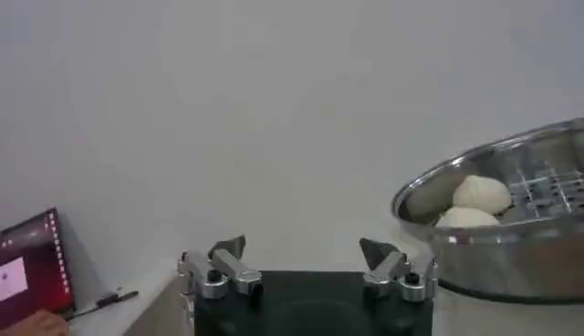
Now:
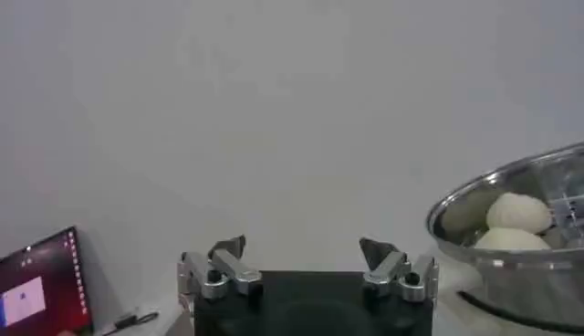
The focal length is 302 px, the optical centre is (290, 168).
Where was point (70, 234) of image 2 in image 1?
[51, 215]
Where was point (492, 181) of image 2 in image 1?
[457, 165]
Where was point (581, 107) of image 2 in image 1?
[551, 94]
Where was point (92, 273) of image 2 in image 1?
[74, 254]
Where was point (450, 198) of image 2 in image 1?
[417, 181]
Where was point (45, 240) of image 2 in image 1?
[25, 222]
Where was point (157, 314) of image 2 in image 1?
[137, 293]
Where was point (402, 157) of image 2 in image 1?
[379, 141]
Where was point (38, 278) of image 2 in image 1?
[20, 259]
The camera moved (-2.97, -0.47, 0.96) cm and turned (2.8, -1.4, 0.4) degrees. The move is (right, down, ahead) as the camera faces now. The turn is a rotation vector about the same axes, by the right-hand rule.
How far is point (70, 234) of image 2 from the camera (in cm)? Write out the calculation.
Match in image 1: (51, 215)
Lens distortion: small
Without the rotation = (51, 215) rotated by (-2.8, 1.4, -0.4) degrees = (61, 231)
Parallax in x = 61 − 70 = -9 px, too small to triangulate
Depth ≈ 71.7 cm
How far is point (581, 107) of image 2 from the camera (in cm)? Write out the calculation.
Match in image 1: (551, 94)
Lens distortion: small
Without the rotation = (551, 94) rotated by (-2.8, 1.4, -0.4) degrees = (561, 106)
Parallax in x = 561 − 581 = -20 px
Pixels from centre = 561 − 290 = 271 px
Depth = (focal length × move right − pixels from centre × move ahead) ÷ parallax = (302 × (-2.97) − 271 × 0.96) ÷ (-20) = (-896.94 − 260.16) ÷ (-20) = -1157.1 ÷ (-20) = 57.9 cm
